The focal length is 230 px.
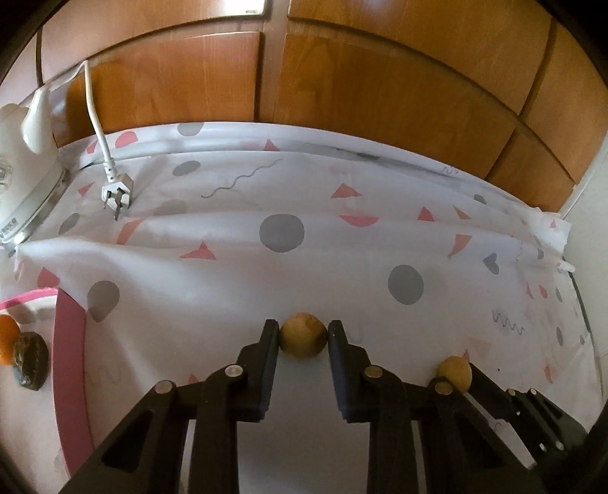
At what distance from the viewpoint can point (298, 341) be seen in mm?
111

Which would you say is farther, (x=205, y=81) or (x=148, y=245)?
(x=205, y=81)

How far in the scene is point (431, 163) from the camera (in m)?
0.26

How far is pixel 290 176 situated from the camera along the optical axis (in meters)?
0.21

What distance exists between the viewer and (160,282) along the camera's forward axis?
127mm

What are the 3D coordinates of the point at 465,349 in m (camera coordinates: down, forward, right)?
(0.067, 0.142, 0.129)

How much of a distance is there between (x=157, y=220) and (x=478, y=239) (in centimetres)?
29.0

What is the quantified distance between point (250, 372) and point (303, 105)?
273 millimetres

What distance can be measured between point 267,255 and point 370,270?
7.5 cm

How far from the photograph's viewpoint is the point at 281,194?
19.5 centimetres

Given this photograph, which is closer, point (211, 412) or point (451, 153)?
point (211, 412)

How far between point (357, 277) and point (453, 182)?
0.25 metres

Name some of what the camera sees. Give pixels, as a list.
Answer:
- pink tray (70, 365)
- white kettle (23, 167)
- orange (7, 338)

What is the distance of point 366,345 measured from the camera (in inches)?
5.33

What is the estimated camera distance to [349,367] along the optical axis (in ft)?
0.27

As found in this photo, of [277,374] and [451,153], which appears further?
[451,153]

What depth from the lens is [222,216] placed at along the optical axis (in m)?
0.16

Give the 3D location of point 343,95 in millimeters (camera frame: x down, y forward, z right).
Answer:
(-197, 218, 49)
